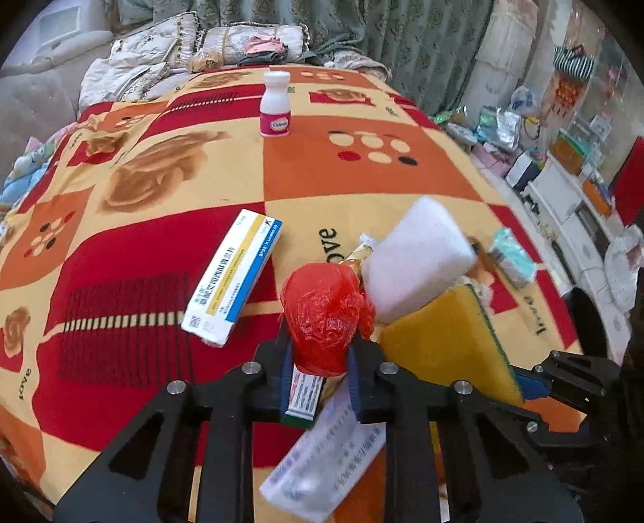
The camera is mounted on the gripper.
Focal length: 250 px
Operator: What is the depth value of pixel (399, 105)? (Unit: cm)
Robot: approximately 55.0cm
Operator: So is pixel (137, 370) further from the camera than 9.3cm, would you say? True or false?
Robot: true
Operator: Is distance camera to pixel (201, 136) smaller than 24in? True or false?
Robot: true
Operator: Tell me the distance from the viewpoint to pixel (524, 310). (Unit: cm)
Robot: approximately 22.6cm
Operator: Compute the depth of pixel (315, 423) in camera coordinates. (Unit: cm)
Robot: approximately 13.4cm
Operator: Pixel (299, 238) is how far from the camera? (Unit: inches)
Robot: approximately 9.5in
